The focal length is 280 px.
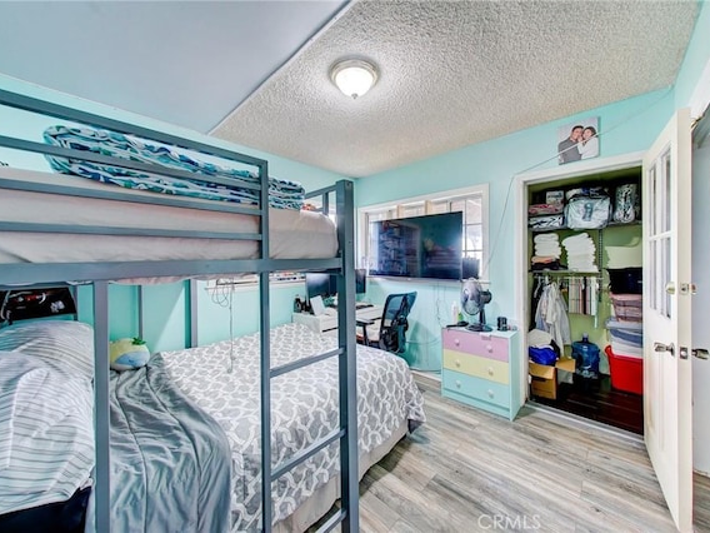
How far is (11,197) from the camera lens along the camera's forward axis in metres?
0.64

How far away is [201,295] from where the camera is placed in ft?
9.08

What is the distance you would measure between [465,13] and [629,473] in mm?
2790

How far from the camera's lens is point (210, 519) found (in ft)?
3.56

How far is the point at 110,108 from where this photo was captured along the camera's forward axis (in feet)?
7.55

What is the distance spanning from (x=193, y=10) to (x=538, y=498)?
3124 millimetres

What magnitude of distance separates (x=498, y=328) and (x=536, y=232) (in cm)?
120

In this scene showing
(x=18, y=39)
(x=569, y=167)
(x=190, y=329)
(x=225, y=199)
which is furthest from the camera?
(x=190, y=329)

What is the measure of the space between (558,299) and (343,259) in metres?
2.71

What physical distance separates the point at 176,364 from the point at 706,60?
3.45m

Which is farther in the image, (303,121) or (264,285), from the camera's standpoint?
(303,121)

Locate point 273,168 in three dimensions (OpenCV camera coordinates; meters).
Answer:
(-0.91, -1.11, 3.24)

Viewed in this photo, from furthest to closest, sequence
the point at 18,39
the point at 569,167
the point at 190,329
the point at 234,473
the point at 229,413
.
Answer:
the point at 190,329 → the point at 569,167 → the point at 18,39 → the point at 229,413 → the point at 234,473

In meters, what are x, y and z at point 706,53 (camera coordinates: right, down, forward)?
(1.69, -1.02, 1.25)

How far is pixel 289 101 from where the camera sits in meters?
2.17

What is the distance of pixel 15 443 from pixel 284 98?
2.21 metres

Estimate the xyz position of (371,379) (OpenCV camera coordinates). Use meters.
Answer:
(0.12, 0.72, 1.79)

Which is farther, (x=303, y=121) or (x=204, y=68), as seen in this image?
(x=303, y=121)

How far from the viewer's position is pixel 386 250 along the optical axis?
143 inches

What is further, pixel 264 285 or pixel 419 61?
pixel 419 61

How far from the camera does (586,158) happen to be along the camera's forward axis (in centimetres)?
219

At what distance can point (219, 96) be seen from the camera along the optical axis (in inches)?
84.4

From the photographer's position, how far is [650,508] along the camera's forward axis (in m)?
1.40
